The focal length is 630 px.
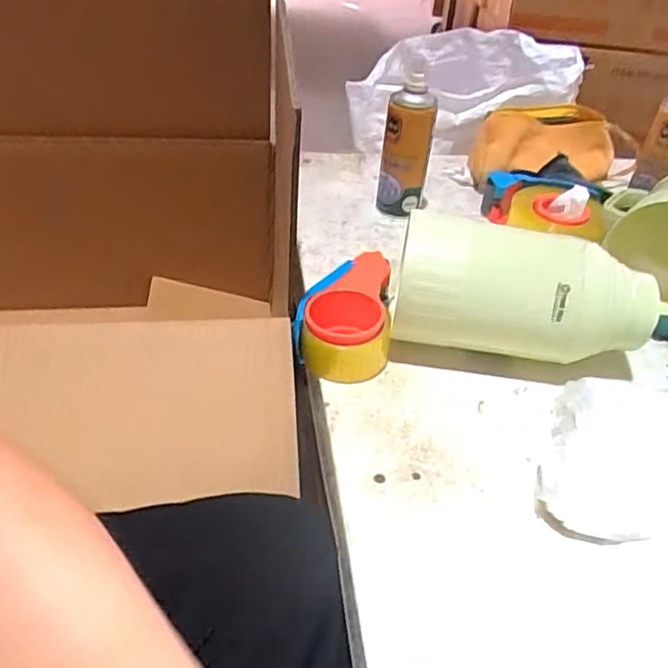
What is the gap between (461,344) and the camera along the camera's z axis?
2.094 ft

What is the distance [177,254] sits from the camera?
1.108 metres

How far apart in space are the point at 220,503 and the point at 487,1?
2.071 meters

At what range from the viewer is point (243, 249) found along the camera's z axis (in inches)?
43.11

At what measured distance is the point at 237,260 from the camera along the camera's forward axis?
1.111m

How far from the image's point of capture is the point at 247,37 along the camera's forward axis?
832 mm

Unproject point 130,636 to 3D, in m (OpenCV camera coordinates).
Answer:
(-0.084, 0.124, 0.260)

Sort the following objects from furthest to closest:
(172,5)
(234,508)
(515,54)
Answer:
(515,54), (172,5), (234,508)

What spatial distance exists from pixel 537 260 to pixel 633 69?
1595 millimetres

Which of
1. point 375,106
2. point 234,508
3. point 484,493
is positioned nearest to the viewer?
point 234,508

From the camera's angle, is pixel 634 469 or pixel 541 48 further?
pixel 541 48

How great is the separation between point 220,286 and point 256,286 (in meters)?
0.064

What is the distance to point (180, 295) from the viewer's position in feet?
3.722

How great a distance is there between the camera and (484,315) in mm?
594

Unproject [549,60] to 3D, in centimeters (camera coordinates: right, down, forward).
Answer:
(37.7, -47.8, 110.9)

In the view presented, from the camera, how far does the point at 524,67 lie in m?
1.140

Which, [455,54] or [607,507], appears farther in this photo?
[455,54]

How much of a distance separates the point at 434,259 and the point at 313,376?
162mm

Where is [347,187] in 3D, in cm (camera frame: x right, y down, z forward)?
(2.0, -22.1, 95.3)

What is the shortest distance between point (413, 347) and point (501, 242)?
136 mm

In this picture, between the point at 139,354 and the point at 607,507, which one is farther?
the point at 139,354

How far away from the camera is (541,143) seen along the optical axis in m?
0.963

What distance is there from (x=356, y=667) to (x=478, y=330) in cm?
31.9
